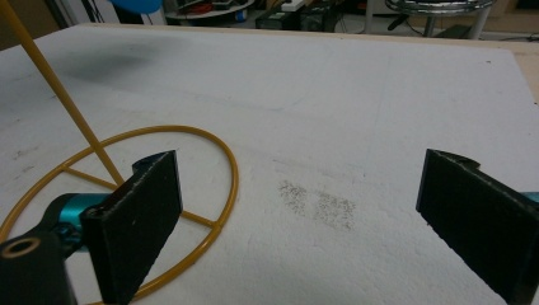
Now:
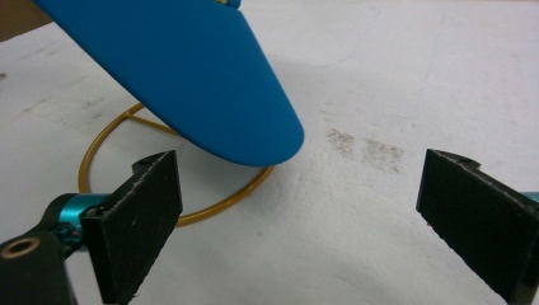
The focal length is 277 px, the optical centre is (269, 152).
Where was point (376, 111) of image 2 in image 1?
[329, 159]
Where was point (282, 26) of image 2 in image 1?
[238, 64]
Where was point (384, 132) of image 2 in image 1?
[336, 183]
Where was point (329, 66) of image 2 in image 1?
[283, 109]
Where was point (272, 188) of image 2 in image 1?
[219, 254]
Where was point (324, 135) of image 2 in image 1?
[276, 188]
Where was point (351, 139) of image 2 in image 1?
[303, 192]
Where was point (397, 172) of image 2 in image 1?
[349, 229]
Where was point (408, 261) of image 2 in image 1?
out of view
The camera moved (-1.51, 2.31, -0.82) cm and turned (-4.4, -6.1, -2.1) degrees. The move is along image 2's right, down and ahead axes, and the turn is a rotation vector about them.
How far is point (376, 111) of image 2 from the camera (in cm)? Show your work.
In image 1: (329, 159)
Lens distortion: small
Without the rotation = (329, 159) rotated by (4.4, 6.1, 2.1) degrees = (361, 140)
Shift in y = 140 - 111 = 29 px
Pixels from centre = 140 - 152 = -12 px
Depth = (focal length · move down - pixels from centre · move ahead) / shift = (277 · 2.31 - (-12) · (-0.82)) / 29 = (639.87 - 9.84) / 29 = 630.03 / 29 = 21.7 cm
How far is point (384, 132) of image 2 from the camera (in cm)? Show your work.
In image 1: (336, 183)
Lens distortion: small
Without the rotation = (336, 183) rotated by (4.4, 6.1, 2.1) degrees = (367, 165)
Shift in y = 165 - 132 = 33 px
Pixels from centre = 165 - 152 = 13 px
Depth = (focal length · move down - pixels from centre · move ahead) / shift = (277 · 2.31 - 13 · (-0.82)) / 33 = (639.87 - (-10.66)) / 33 = 650.53 / 33 = 19.7 cm
